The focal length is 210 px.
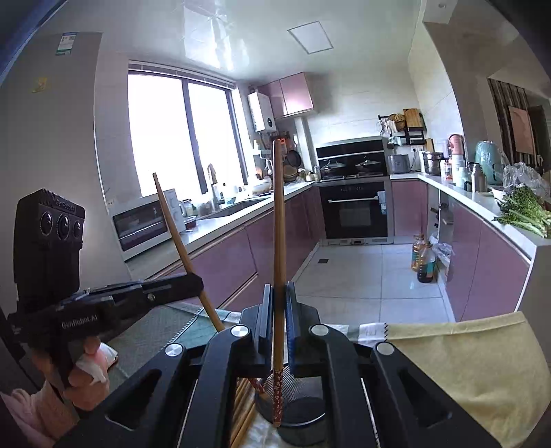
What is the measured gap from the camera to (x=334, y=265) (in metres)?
2.152

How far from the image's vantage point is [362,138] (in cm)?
235.0

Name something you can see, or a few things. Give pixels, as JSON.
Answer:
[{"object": "mesh cup", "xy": [300, 414]}, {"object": "yellow cloth", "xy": [465, 362]}]

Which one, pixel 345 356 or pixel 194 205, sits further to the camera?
pixel 194 205

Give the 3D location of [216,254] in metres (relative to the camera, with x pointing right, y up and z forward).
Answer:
(-0.310, -0.083, 1.059)

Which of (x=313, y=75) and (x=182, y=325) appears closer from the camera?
(x=182, y=325)

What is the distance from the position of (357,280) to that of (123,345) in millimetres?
1800

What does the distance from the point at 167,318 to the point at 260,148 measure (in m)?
2.340

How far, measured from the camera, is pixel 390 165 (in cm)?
208.2

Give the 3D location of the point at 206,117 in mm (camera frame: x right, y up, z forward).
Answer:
(-757, 1293, 1905)

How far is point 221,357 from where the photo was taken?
0.215 ft

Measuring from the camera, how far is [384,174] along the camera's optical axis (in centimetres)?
214.8

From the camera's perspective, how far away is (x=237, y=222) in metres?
1.222

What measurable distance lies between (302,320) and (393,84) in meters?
3.169

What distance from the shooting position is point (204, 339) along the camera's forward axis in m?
0.410

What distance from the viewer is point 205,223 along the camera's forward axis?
4.214 feet

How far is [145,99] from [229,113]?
1.224 m

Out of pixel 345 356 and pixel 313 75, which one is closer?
pixel 345 356
